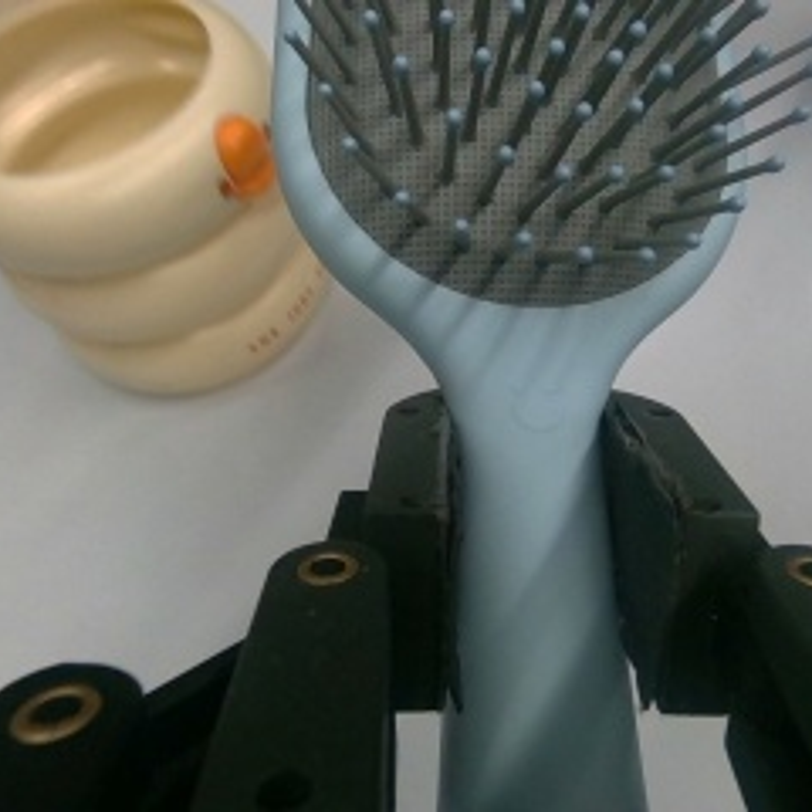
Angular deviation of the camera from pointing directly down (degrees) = 29
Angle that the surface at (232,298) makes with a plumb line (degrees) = 6
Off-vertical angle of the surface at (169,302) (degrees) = 7
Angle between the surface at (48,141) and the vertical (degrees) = 25
